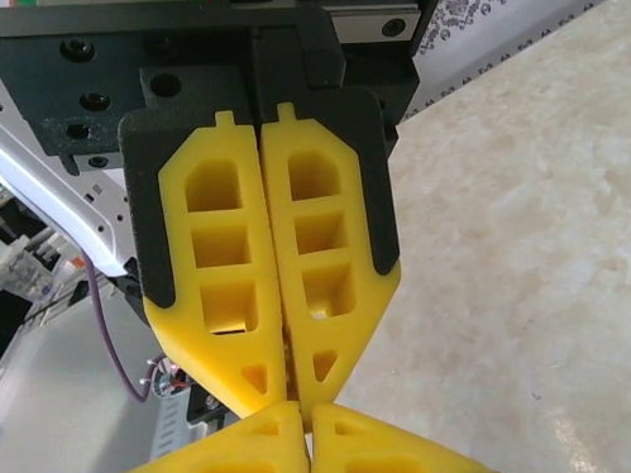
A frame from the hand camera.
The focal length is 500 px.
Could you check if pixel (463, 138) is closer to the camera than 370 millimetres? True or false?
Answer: false
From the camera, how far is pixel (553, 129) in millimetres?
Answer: approximately 485 millimetres
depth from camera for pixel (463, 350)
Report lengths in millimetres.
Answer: approximately 364 millimetres
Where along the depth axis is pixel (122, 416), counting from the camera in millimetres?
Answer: approximately 547 millimetres
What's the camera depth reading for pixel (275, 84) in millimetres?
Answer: approximately 104 millimetres
